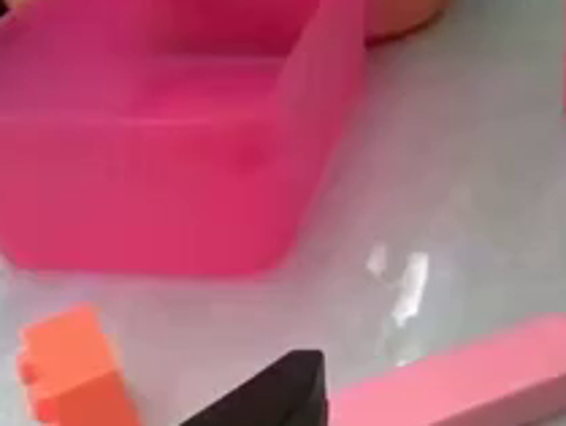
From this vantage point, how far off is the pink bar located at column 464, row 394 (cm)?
22.8
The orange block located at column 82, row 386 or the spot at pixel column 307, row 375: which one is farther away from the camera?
orange block located at column 82, row 386
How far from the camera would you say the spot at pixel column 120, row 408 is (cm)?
24.1
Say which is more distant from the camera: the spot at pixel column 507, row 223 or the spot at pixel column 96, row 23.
spot at pixel column 96, row 23
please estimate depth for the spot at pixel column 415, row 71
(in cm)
41.6
